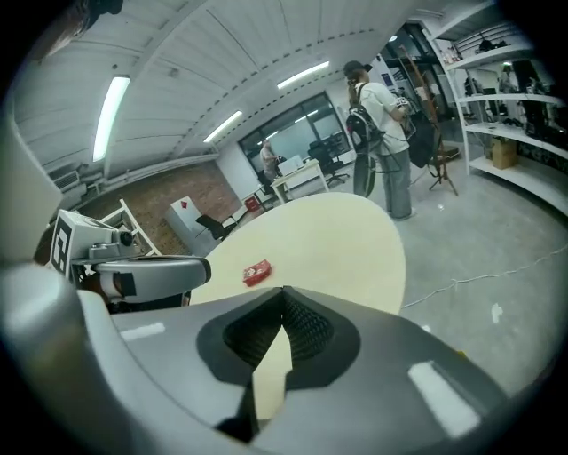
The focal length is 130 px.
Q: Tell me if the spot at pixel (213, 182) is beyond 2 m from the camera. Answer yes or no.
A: yes
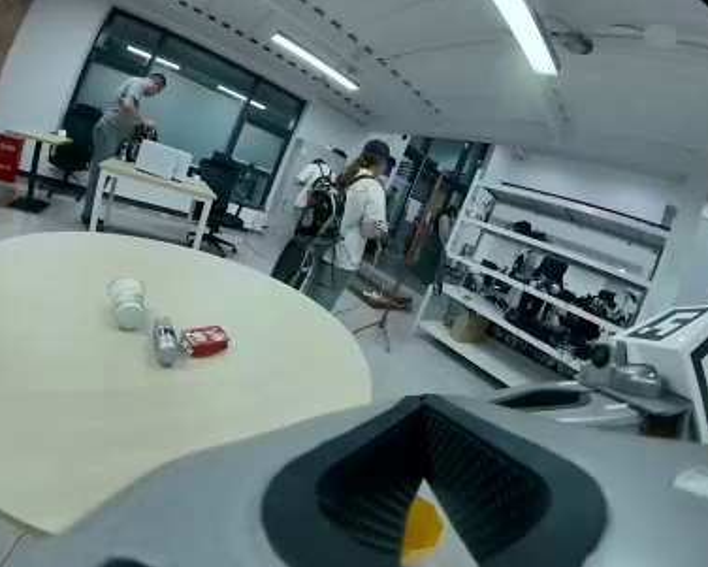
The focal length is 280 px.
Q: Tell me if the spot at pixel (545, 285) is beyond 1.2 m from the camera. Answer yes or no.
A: yes
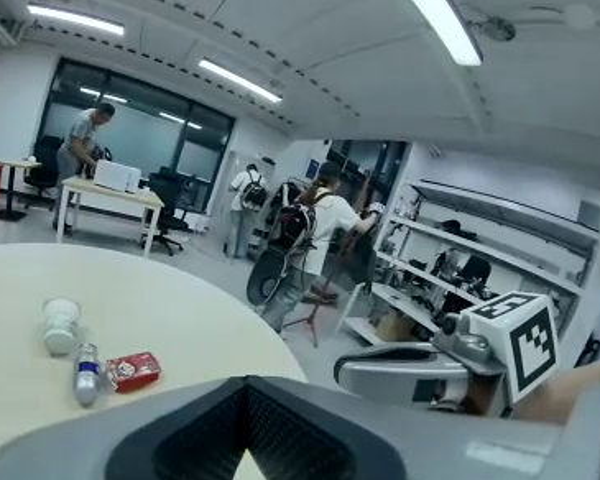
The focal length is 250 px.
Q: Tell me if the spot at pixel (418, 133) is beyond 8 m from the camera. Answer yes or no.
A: no
